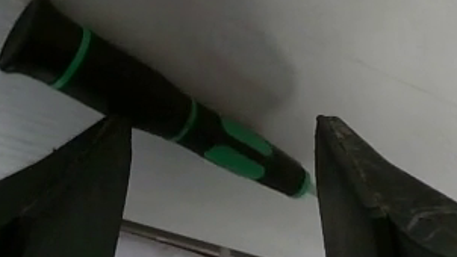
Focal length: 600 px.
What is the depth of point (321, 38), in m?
0.156
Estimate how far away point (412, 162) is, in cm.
19.1
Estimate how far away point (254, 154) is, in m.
0.170
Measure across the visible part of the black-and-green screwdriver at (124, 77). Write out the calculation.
True size: about 7.8 cm
Endpoints: (12, 28), (270, 142)
Size in pixels = sqrt((270 - 12)^2 + (142 - 28)^2) = 282 px
